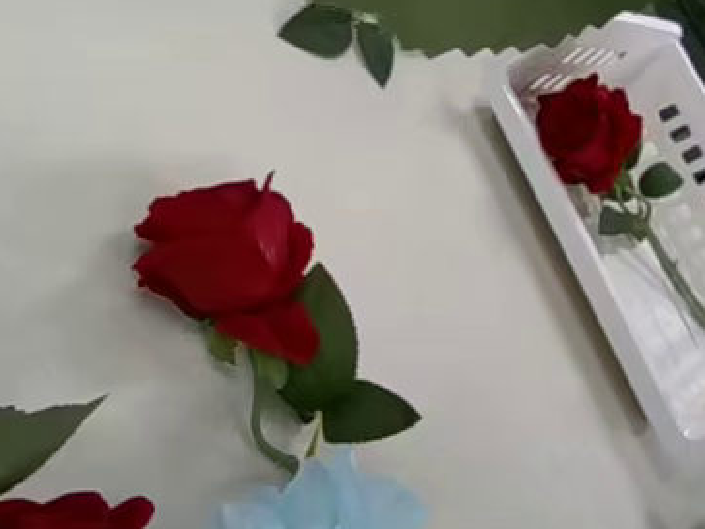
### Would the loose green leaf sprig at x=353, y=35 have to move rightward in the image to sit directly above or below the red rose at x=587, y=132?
yes

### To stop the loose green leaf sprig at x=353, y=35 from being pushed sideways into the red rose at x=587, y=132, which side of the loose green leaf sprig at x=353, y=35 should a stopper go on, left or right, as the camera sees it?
right

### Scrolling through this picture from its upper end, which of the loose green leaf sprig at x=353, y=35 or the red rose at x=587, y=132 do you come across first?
the loose green leaf sprig

